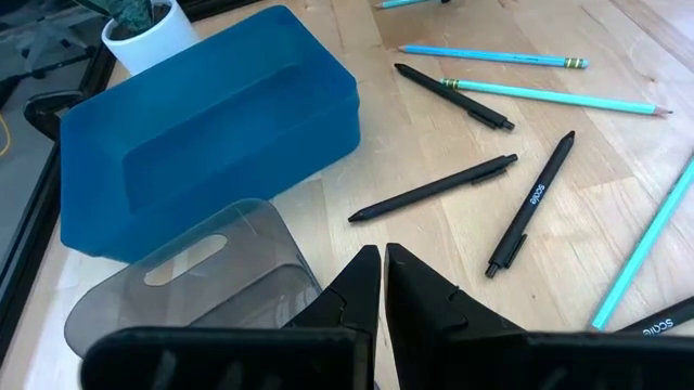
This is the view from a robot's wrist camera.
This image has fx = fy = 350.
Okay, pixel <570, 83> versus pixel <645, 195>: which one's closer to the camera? pixel <645, 195>
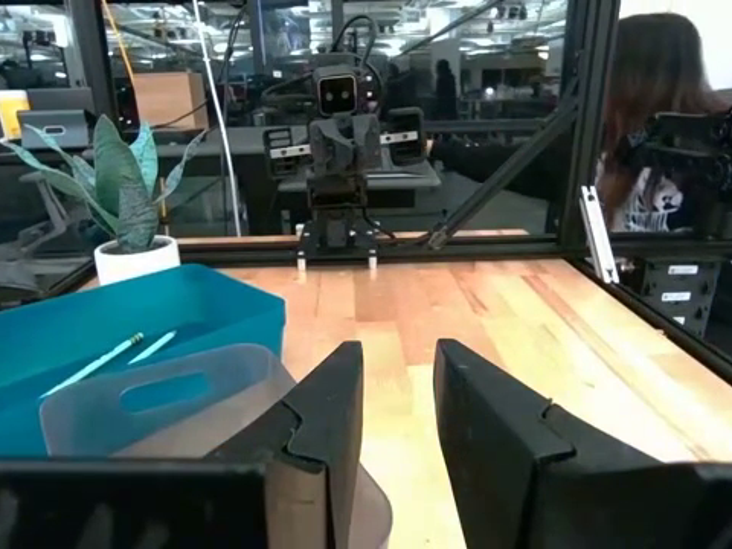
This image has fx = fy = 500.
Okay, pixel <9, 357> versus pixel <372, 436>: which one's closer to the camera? pixel <372, 436>
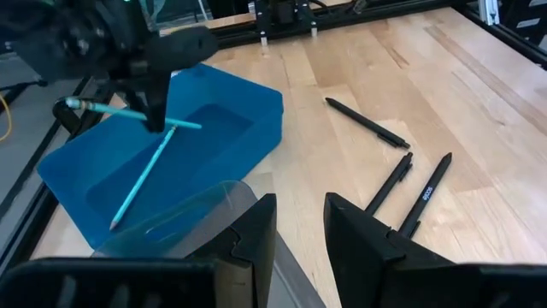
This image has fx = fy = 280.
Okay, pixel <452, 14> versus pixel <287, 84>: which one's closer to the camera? pixel <287, 84>
